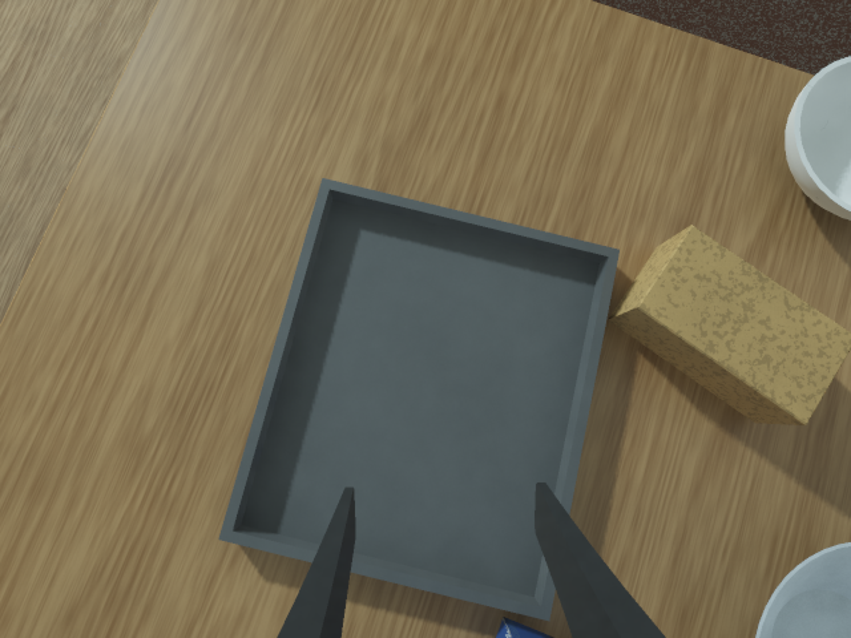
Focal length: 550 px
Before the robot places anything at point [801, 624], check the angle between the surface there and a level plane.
0°

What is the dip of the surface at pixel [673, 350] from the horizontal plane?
90°

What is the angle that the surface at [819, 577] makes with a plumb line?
41°

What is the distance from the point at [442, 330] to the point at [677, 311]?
4.5 inches

